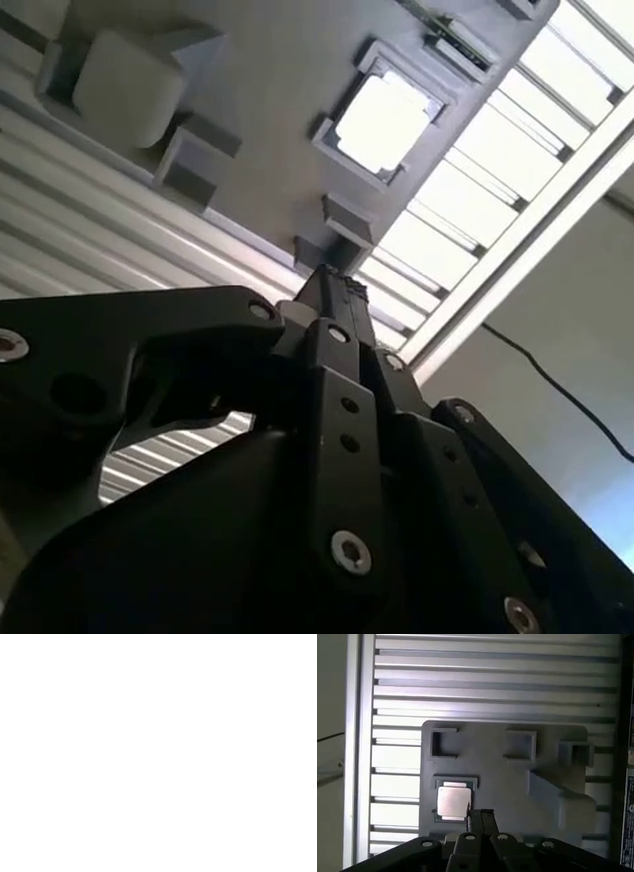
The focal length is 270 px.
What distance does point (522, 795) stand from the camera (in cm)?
35.5

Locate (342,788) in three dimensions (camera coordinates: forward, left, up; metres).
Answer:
(1.165, 0.603, -0.162)

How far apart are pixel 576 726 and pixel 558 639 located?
11.7cm

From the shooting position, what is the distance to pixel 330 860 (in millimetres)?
1196

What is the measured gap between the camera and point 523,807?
35.7 cm

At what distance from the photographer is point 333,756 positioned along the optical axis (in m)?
1.15

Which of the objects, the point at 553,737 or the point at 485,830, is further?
the point at 553,737

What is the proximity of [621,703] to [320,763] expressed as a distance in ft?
3.96

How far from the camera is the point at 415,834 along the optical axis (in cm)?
36.0

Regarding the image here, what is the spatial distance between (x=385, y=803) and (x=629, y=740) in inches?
12.90

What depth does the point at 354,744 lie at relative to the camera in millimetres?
345

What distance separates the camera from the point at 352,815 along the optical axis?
1.156ft

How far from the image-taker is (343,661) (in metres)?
1.13

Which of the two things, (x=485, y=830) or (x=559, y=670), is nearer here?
(x=485, y=830)

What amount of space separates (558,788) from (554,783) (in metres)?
0.03

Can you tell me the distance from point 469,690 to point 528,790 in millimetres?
153

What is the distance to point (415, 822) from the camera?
1.180ft

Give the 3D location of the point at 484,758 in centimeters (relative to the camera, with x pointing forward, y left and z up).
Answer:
(34.8, -1.1, -0.7)

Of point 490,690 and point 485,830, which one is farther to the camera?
point 490,690

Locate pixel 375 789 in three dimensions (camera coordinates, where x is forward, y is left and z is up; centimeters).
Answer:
(35.4, 13.5, -4.9)

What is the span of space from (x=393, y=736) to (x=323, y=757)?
3.251 ft
